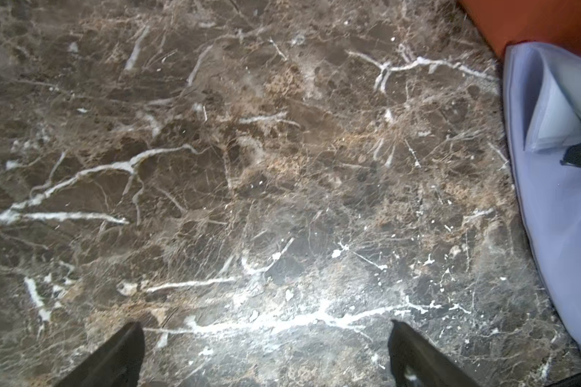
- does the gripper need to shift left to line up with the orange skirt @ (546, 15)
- No
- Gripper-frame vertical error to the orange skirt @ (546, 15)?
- Up by 5.1 inches
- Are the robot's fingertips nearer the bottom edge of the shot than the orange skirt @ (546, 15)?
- Yes
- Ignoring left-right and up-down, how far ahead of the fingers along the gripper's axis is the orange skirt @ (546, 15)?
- 9.5 inches
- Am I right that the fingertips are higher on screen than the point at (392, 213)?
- No
